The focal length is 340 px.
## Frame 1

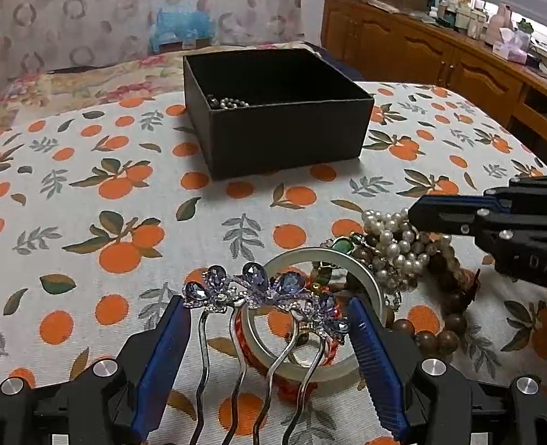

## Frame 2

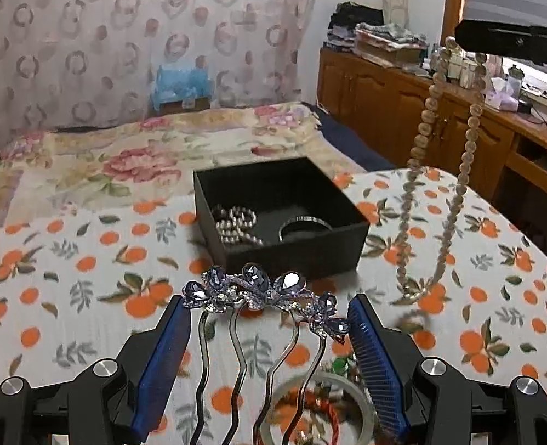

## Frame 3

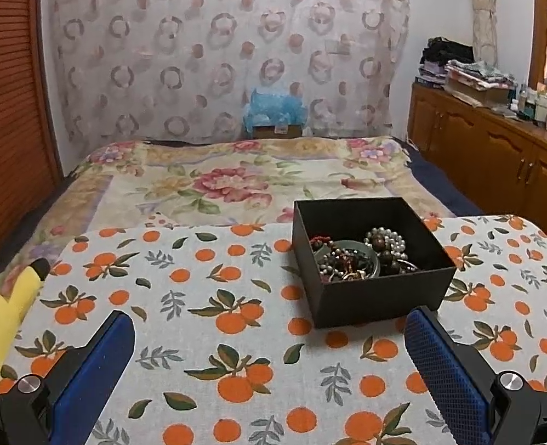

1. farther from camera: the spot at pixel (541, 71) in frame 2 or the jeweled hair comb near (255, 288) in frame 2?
Looks like the spot at pixel (541, 71) in frame 2.
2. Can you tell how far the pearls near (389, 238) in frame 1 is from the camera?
Roughly 18.1 centimetres.
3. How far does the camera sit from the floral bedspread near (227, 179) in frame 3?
Approximately 121.7 centimetres.
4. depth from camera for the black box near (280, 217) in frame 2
Depth: 37.2 centimetres.
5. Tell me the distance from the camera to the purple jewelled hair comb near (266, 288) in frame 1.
Maybe 12.3 centimetres.
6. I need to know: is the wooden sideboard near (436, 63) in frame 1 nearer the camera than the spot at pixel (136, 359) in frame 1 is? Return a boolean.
False
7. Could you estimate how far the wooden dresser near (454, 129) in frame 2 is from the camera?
I'd say 135.2 centimetres.
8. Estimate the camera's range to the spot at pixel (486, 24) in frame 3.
155.5 centimetres.
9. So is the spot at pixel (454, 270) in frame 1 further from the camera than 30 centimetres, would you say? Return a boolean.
False
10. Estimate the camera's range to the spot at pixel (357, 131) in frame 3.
That's 217.2 centimetres.
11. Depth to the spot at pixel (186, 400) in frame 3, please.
I'd say 22.1 centimetres.
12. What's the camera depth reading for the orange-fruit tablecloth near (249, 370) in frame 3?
The depth is 24.8 centimetres.
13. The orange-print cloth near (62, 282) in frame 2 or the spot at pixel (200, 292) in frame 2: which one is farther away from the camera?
The orange-print cloth near (62, 282) in frame 2 sits farther back.
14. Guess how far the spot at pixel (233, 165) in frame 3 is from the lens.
Somewhere near 131.5 centimetres.
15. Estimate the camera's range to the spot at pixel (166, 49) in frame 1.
Depth: 165.1 centimetres.
